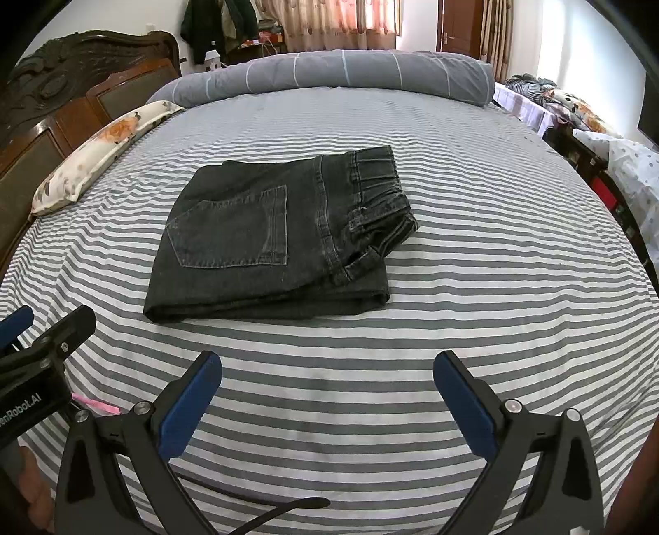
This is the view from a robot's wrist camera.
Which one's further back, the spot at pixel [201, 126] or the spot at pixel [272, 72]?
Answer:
The spot at pixel [272, 72]
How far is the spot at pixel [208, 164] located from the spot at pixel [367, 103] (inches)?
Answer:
Approx. 17.6 in
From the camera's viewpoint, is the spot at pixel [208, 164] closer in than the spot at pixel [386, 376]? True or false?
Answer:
False
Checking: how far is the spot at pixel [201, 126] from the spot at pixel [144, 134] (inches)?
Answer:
Approx. 12.5 in
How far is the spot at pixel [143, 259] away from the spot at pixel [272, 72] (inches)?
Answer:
Approx. 33.0 in
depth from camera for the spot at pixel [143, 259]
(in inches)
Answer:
Approx. 9.4 in
